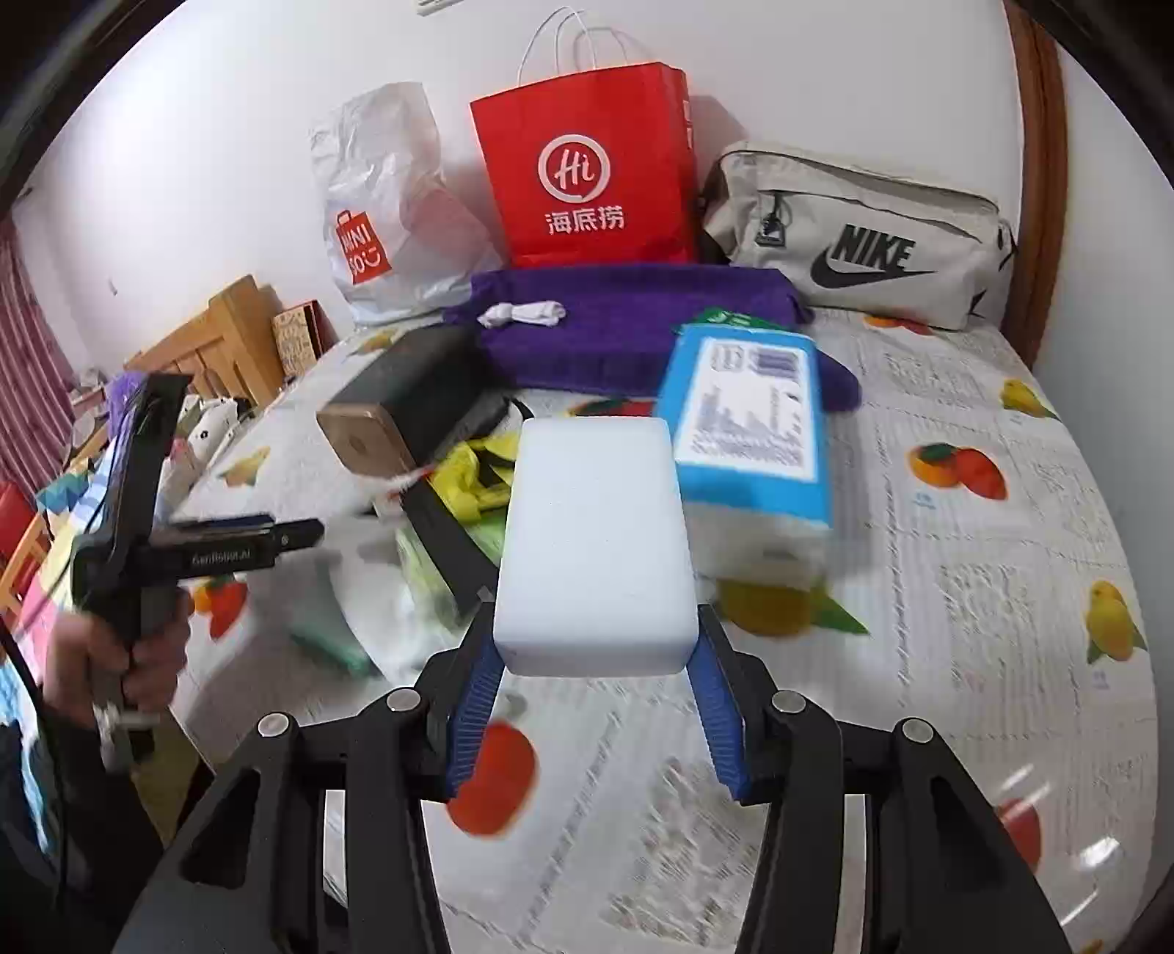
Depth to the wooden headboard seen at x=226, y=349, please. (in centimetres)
Roughly 82.4 centimetres.
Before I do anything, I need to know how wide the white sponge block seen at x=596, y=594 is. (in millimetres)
Roughly 48 millimetres.
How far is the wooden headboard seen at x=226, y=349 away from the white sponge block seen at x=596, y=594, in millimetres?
Roughly 1264 millimetres.
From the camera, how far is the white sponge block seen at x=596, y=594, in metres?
Roughly 0.106 metres.
